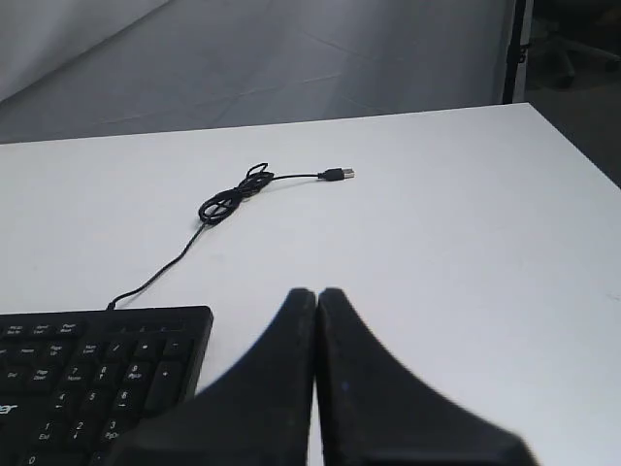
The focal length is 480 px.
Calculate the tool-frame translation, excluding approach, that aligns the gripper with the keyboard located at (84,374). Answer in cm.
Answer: 14.3 left, then 13.0 down
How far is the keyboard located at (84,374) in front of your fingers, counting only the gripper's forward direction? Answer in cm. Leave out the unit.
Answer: 15.4
